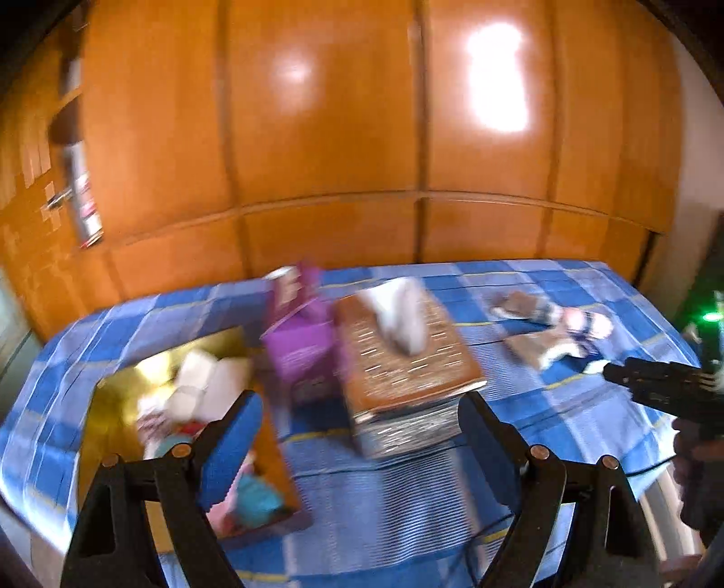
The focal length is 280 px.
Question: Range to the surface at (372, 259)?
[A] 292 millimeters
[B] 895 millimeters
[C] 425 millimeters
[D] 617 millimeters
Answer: D

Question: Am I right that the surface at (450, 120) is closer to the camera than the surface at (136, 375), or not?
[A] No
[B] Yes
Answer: A

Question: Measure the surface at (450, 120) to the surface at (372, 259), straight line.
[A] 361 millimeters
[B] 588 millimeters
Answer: A

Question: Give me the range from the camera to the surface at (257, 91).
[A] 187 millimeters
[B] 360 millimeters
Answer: B

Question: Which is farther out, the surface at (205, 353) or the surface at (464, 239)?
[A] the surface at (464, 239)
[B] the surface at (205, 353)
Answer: A

